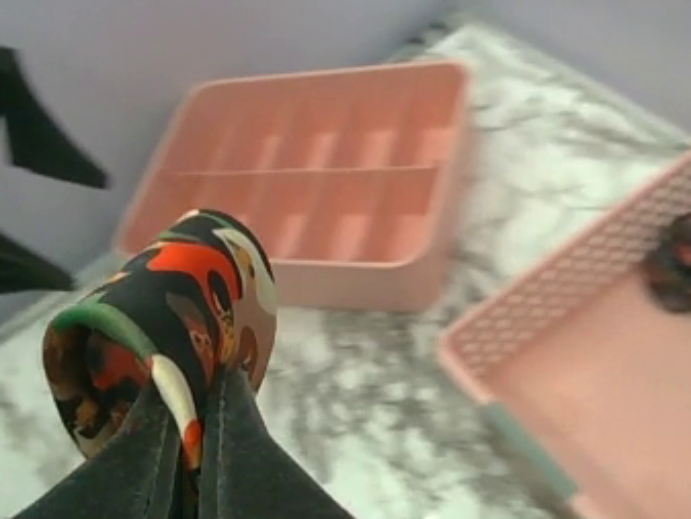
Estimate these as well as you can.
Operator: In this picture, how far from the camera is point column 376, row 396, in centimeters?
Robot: 66.8cm
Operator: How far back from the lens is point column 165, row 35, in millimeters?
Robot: 811mm
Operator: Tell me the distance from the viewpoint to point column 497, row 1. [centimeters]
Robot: 87.4cm
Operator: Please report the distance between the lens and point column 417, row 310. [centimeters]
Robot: 69.9cm
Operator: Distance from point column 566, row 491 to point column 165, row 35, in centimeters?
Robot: 57.7cm
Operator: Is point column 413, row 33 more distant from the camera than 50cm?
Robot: yes
